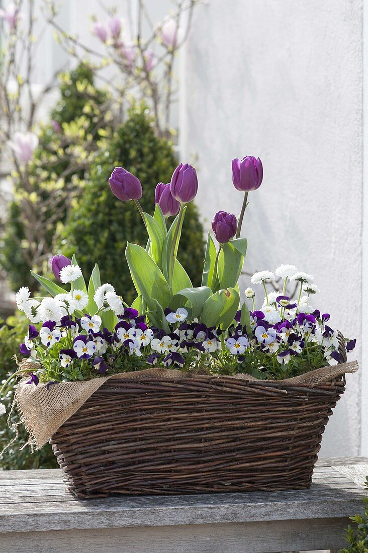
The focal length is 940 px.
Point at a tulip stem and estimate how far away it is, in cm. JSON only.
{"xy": [174, 245], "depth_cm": 152.9}
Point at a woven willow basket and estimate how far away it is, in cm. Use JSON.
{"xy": [194, 436], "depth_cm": 143.6}
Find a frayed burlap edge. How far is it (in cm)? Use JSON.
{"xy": [73, 394], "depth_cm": 139.2}
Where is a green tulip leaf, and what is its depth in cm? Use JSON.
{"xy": [147, 277], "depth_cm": 148.9}
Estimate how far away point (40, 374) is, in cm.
145.7
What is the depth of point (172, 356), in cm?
142.8
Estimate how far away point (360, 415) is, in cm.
179.4
